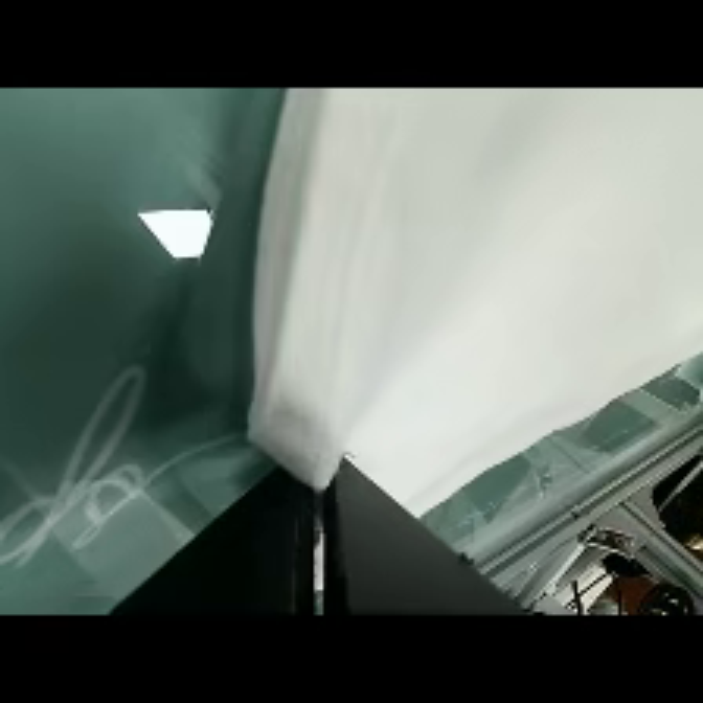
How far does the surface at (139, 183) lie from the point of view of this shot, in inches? 4.1 inches
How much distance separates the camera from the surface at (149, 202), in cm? 10.6 centimetres
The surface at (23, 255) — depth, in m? 0.099 metres
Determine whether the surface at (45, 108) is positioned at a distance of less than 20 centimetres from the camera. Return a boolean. true
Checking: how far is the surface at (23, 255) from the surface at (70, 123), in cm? 1.9 centimetres
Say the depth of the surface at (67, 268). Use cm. 10.5 centimetres
